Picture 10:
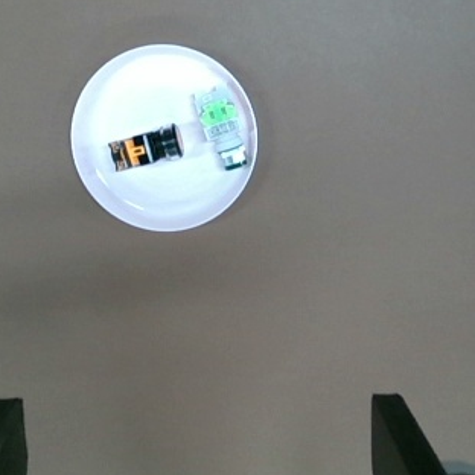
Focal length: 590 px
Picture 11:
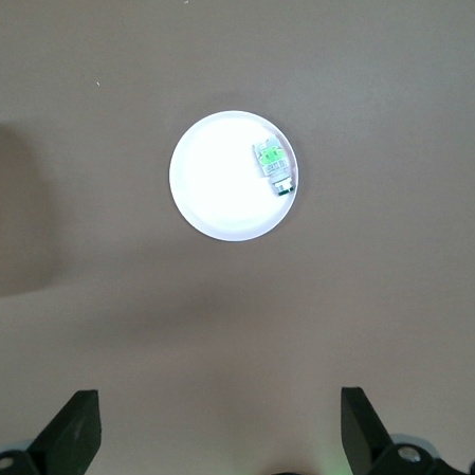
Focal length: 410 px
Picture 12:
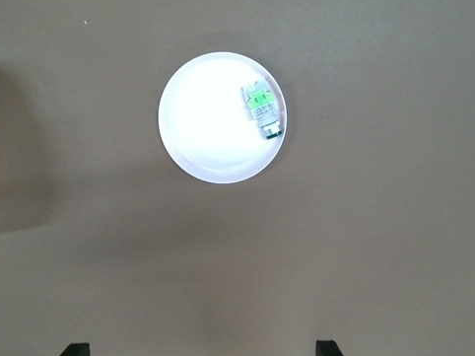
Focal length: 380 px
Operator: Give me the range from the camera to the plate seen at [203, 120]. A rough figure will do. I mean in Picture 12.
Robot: 558 millimeters.
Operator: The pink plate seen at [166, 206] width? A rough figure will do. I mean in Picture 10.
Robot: 185 millimeters.
